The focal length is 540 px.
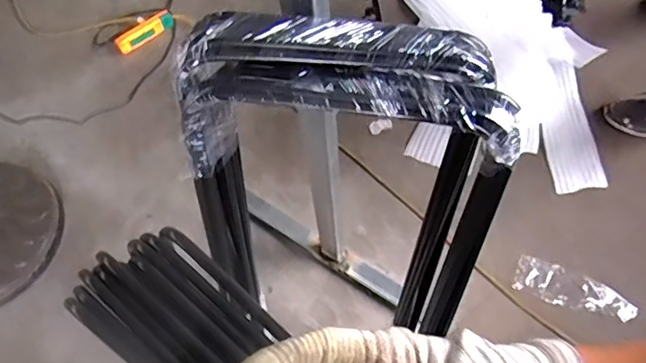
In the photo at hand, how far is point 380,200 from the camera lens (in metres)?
1.422

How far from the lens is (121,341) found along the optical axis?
0.398 meters

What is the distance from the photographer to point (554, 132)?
1515mm

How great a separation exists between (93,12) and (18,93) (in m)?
0.367

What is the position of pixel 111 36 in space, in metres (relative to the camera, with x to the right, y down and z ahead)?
(-0.686, -0.471, 1.732)

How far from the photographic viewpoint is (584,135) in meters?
1.526

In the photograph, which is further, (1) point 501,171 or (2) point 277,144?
(2) point 277,144

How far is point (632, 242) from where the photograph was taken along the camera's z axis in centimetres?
159.8

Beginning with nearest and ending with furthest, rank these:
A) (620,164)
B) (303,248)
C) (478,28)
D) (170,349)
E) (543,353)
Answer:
(543,353) < (170,349) < (303,248) < (620,164) < (478,28)

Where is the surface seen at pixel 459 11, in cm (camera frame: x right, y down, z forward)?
(42.3, -52.7, 168.0)

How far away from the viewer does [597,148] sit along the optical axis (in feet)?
4.965

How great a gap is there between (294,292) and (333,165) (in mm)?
529

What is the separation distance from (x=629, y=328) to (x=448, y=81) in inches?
41.52

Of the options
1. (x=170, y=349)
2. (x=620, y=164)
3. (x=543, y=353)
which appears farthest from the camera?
(x=620, y=164)

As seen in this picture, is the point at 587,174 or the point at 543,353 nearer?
the point at 543,353

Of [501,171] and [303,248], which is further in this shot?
[303,248]

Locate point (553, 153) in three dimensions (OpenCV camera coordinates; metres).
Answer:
(0.631, -0.076, 1.491)

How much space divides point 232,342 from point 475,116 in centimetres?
30.7

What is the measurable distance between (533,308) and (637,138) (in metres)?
0.609

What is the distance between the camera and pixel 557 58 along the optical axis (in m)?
1.624

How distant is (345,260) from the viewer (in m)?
1.308

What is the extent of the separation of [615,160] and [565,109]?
194 mm

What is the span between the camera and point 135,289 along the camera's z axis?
42.3 centimetres
